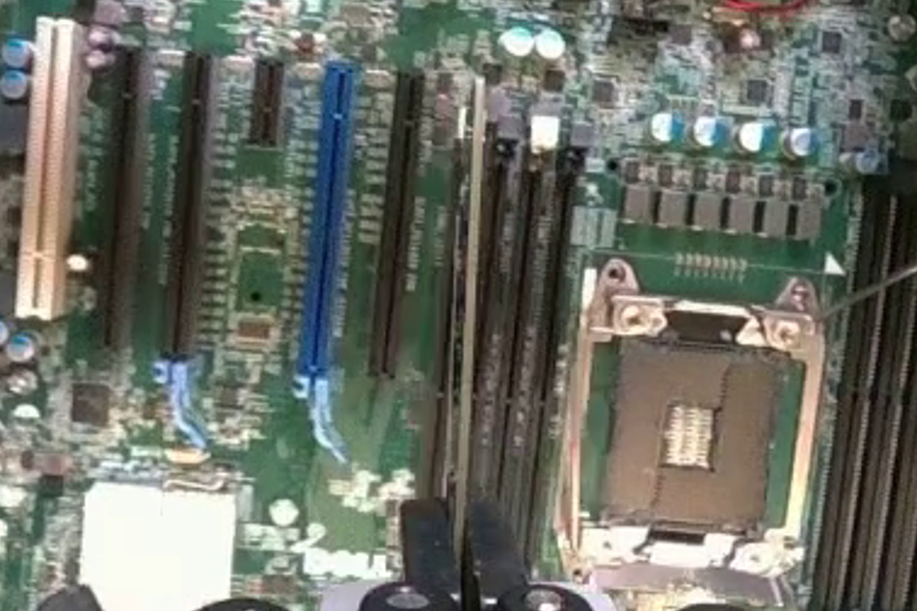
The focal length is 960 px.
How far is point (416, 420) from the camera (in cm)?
28.8
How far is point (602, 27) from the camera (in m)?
0.280
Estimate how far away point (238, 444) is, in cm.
28.9
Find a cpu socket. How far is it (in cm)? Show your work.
Location: (692, 427)
Edges: (675, 585), (703, 302)
Size in the image = sqrt((703 - 675)^2 + (585 - 302)^2) = 284 px
True size ≈ 8.5 cm
Distance = focal length * true size / size in the image = 960 * 8.5 / 284 = 28.7 cm
